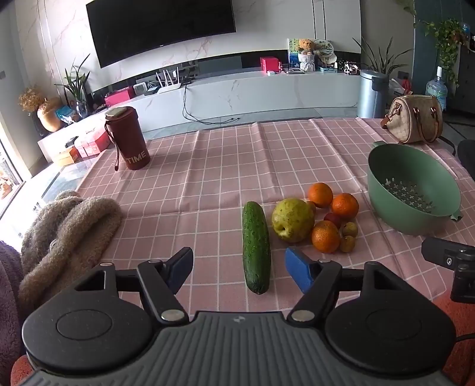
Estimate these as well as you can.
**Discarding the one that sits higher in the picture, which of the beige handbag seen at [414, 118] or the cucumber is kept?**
the cucumber

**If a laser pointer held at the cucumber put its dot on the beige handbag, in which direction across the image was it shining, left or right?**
right

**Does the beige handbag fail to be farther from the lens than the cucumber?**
no

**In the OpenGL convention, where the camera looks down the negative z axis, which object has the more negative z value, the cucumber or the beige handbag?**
the beige handbag

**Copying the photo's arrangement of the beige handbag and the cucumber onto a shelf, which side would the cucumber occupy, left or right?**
left

